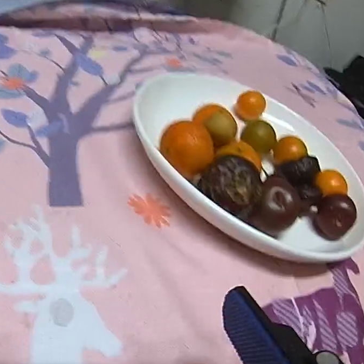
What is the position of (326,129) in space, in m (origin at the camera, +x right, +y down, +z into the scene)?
(0.233, -0.082, 0.487)

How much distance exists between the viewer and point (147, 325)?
17.3 cm

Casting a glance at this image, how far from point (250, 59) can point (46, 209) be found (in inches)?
21.19

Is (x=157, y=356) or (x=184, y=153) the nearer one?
(x=157, y=356)

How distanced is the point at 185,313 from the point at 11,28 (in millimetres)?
422

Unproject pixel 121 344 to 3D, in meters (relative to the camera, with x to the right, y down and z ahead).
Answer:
(-0.028, 0.086, 0.159)

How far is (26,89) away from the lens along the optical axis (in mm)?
301

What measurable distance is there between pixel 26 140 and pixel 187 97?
0.600ft

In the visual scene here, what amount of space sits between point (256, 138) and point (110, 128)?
13.8 centimetres

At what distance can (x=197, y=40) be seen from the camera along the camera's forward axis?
60.6 centimetres

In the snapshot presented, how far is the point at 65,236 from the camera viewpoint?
0.195m

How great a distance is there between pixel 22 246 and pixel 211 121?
18.6 cm

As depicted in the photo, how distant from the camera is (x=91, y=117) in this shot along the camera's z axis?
29.9 cm

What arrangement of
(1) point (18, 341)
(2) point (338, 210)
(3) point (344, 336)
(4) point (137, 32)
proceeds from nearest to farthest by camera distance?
(1) point (18, 341)
(3) point (344, 336)
(2) point (338, 210)
(4) point (137, 32)

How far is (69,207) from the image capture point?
0.212m

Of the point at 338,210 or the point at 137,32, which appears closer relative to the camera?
the point at 338,210

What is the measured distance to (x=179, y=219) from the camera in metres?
0.241

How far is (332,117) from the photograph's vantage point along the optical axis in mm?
544

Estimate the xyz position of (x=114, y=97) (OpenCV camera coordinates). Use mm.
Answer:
(-69, -90, 342)

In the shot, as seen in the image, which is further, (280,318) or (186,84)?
(186,84)

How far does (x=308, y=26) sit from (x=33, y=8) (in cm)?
115.5

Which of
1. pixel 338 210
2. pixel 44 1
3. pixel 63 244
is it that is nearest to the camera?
pixel 63 244

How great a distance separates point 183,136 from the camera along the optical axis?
24.0cm
